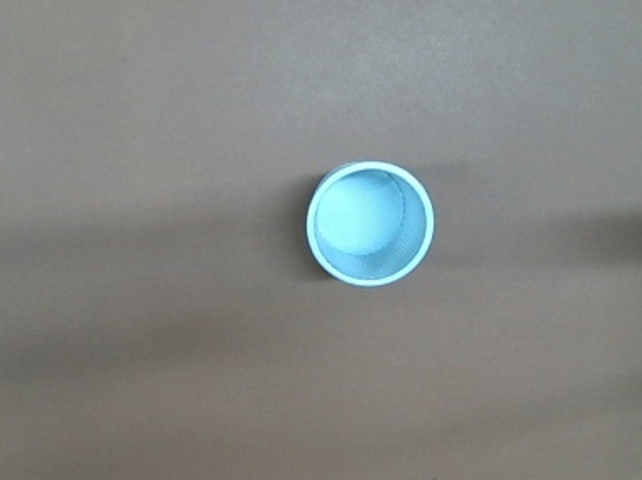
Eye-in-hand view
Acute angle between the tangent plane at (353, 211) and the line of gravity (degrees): 89 degrees
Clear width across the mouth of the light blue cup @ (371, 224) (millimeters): 82mm
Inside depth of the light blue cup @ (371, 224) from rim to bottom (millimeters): 91mm
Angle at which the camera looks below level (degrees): 80 degrees
